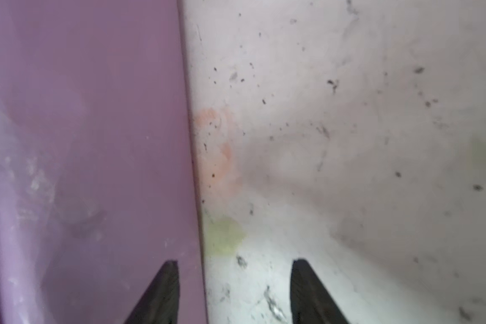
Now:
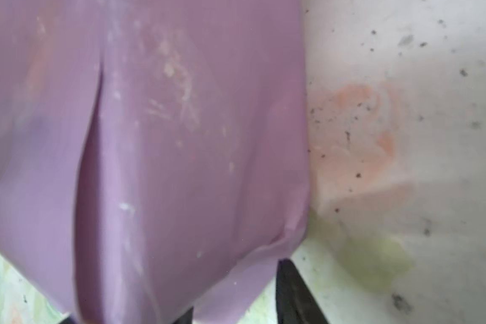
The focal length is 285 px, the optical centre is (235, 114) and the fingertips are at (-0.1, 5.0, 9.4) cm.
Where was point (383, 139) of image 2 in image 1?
[224, 149]
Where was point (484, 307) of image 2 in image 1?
[280, 256]
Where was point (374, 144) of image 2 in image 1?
[220, 152]
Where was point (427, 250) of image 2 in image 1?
[252, 224]
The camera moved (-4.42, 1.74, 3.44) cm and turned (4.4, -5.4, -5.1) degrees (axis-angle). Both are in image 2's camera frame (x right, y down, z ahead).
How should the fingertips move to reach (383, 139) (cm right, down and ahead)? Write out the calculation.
Match in image 1: (224, 149)
Lens distortion: small
With the camera's turn undone = (224, 149) rotated by (-4.4, 5.4, 5.1) degrees = (247, 172)
Parallax in x = 247 - 383 = -136 px
Pixels from centre = 247 - 235 = 12 px
Depth = (focal length * move right - pixels from centre * move ahead) / parallax = (285 * (-4.42) - 12 * 3.44) / (-136) = (-1259.7 - 41.28) / (-136) = -1300.98 / (-136) = 9.6 cm
Right of the camera = (x - centre x) * depth / focal length = (383 - 235) * 9.6 / 285 = 5.0 cm
Down from the camera = (y - centre y) * depth / focal length = (139 - 114) * 9.6 / 285 = 0.8 cm
From the fingertips = (right, down, depth) - fingertips = (5.0, 0.8, 9.6) - (-0.1, 5.0, 9.4) = (5.1, -4.2, 0.2) cm
Would closing now pinch that exact spot? no
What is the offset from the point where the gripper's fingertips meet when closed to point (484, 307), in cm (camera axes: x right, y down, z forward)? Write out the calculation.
Match in image 1: (280, 256)
Lens distortion: small
With the camera's turn undone = (280, 256) rotated by (-4.4, 5.4, 5.1) degrees = (296, 292)
Parallax in x = 296 - 484 = -188 px
Pixels from centre = 296 - 235 = 61 px
Depth = (focal length * move right - pixels from centre * move ahead) / parallax = (285 * (-4.42) - 61 * 3.44) / (-188) = (-1259.7 - 209.84) / (-188) = -1469.54 / (-188) = 7.8 cm
Right of the camera: about 6.9 cm
Down from the camera: about 5.0 cm
From the fingertips = (right, down, depth) - fingertips = (6.9, 5.0, 7.8) - (-0.1, 5.0, 9.4) = (7.0, 0.0, -1.6) cm
Would closing now pinch that exact spot? no
